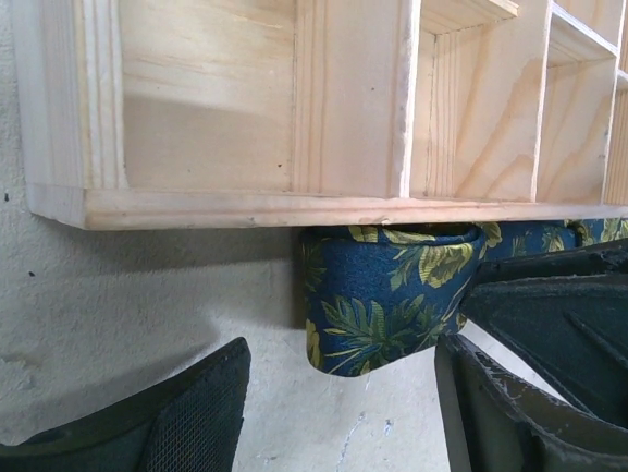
Does aligning the hand with the wooden tray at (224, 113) involve moving right? Reply YES or NO. NO.
Quick one: depth of the wooden tray? Say it as you would aloud. Six inches.
